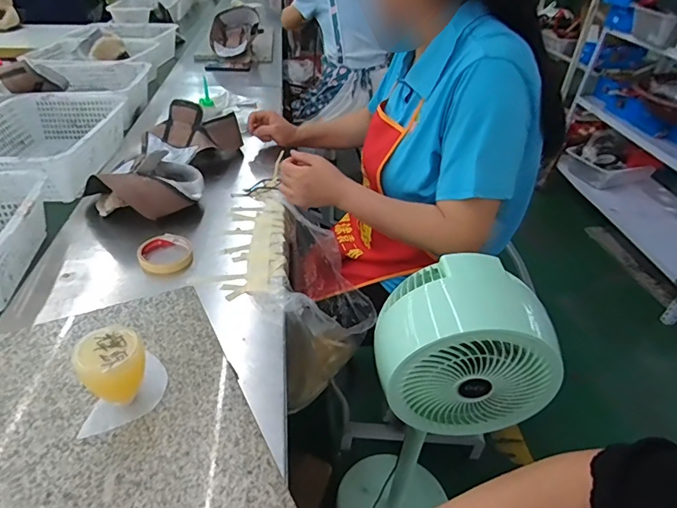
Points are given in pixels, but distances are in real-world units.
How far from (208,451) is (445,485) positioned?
1.058 metres

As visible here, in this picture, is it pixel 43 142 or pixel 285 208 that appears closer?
pixel 285 208

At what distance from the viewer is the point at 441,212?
0.768 meters

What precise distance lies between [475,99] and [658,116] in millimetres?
1962

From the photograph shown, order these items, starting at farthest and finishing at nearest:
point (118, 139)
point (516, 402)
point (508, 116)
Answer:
point (118, 139) > point (508, 116) > point (516, 402)

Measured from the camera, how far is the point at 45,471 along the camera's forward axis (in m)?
0.416

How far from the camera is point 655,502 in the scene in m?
0.328

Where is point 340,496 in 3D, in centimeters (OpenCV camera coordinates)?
(0.3, 63.9, 113.8)

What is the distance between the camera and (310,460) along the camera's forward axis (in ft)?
3.317

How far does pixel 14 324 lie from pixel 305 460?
66.4 centimetres

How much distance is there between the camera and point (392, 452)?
1.223 meters

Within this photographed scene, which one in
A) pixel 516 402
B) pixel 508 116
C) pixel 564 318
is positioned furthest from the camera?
pixel 564 318

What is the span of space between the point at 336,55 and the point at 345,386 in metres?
1.336

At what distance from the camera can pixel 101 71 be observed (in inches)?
56.73

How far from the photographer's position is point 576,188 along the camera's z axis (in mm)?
2635

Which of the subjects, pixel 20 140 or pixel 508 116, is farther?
pixel 20 140

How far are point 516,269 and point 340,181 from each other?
0.599 metres

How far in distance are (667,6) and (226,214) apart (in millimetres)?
2145

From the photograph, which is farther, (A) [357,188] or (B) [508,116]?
(A) [357,188]

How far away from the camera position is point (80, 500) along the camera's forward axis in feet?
1.303

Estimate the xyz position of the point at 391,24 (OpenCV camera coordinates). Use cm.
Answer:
(10.9, -47.6, 98.6)

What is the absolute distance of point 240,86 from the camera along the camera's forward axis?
5.652 feet

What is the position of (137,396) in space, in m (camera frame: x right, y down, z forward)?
(-0.230, 0.164, 0.493)
